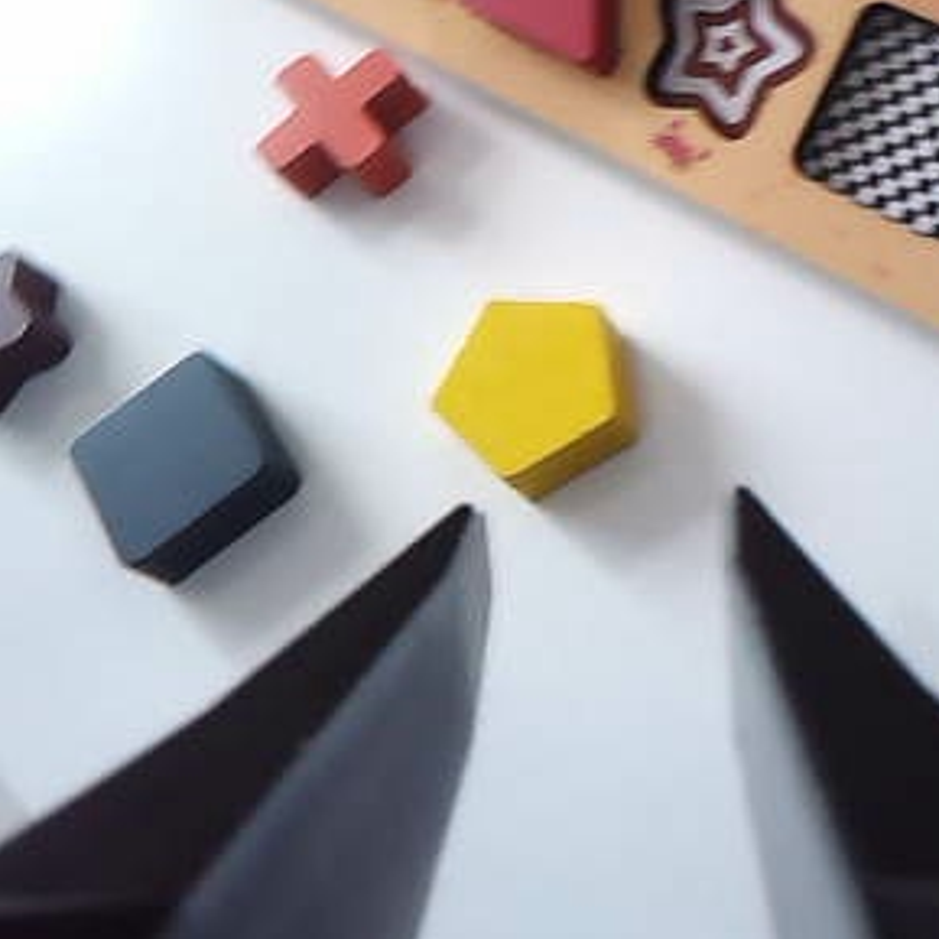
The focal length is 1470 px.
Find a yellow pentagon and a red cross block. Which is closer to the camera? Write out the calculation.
Yellow pentagon: pixel (531, 394), depth ≈ 25.1 cm
Red cross block: pixel (336, 134), depth ≈ 28.8 cm
Depths: 25.1 < 28.8
Closer to the camera: yellow pentagon
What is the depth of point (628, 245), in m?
0.27
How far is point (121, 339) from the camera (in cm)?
29.6
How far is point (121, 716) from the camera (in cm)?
26.3
